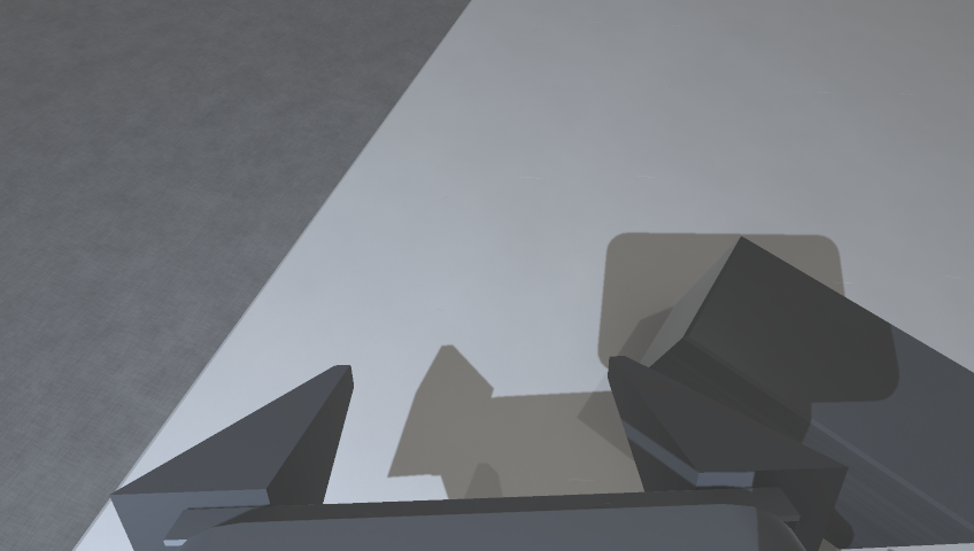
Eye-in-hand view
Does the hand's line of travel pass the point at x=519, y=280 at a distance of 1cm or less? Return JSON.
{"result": false}
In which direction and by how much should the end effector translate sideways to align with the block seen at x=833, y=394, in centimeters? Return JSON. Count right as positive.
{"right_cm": 10.0}
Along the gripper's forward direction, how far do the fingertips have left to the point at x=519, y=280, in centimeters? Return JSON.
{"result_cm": 8.6}
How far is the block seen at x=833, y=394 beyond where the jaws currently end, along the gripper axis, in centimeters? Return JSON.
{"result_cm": 0.7}
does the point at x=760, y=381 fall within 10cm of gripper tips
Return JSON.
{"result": true}
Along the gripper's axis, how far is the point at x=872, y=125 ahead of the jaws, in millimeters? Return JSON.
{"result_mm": 200}
